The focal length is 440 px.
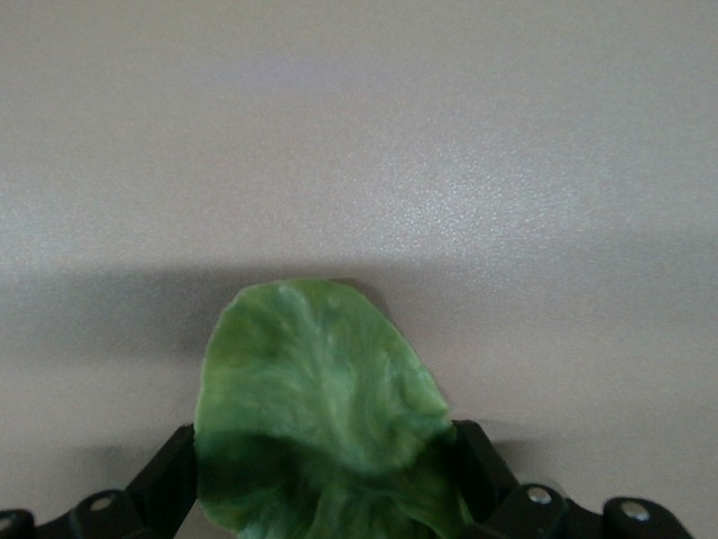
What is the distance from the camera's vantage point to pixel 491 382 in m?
0.14

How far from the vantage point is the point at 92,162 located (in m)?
0.14

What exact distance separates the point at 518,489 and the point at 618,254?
0.08 meters

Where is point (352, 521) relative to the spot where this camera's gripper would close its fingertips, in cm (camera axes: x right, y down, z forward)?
(0.8, 1.1, -4.2)

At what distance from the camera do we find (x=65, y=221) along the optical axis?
0.462 ft

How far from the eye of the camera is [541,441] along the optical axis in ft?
0.46

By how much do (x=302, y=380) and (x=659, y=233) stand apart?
0.12 meters

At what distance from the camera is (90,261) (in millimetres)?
141

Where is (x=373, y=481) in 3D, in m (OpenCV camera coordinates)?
(0.003, 0.060, 0.125)

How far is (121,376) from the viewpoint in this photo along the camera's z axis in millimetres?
142

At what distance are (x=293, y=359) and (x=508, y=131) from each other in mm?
98

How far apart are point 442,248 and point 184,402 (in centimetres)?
9.8

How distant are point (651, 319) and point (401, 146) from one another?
0.322 feet

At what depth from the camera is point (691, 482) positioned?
140mm

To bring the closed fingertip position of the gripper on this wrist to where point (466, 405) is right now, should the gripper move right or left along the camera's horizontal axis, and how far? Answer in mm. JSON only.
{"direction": "right", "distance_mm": 45}

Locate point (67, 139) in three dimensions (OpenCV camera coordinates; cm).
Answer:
(-9.6, -4.3, 14.0)

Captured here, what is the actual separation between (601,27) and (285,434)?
6.28 inches

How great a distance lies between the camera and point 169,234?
0.14m

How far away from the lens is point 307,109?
0.14m

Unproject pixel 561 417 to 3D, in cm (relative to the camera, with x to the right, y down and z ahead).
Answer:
(6.5, 4.7, 14.0)

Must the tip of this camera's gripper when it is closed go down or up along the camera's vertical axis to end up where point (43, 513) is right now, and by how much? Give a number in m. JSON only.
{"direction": "down", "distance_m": 0.021}

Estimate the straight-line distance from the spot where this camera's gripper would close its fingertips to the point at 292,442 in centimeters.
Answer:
4.0
